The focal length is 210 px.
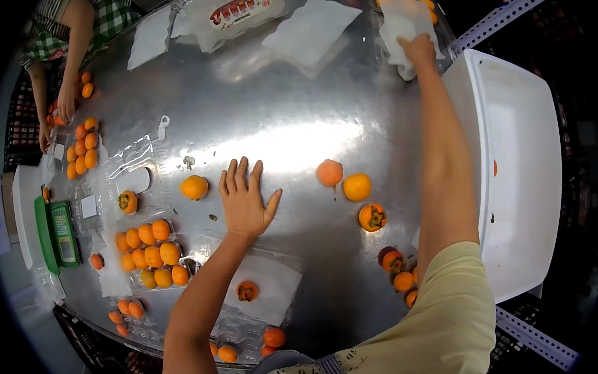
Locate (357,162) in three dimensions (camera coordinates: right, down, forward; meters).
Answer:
(0.116, -0.049, 0.406)

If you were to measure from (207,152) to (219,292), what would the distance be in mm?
274

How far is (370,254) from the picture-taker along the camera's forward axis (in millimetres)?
413

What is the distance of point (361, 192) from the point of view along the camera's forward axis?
37.2cm

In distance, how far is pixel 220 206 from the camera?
40.6 centimetres

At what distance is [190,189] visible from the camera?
0.366 metres

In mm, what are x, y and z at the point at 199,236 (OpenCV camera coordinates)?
(-214, 108, 411)

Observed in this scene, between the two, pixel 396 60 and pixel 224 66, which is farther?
pixel 224 66

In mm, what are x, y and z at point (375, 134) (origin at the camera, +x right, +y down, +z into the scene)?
(155, -108, 402)

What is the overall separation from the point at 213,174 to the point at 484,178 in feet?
1.608

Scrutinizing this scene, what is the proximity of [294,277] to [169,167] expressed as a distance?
357 millimetres

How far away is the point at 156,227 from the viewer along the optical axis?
0.372 meters

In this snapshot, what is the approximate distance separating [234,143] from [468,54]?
0.478 meters

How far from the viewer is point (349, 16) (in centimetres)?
33.8

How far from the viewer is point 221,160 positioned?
0.409 metres

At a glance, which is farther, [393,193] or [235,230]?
[393,193]

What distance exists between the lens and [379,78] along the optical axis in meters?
0.399

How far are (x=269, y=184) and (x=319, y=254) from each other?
174 mm

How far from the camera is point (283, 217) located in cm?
41.3

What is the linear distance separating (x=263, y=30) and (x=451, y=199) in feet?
1.700
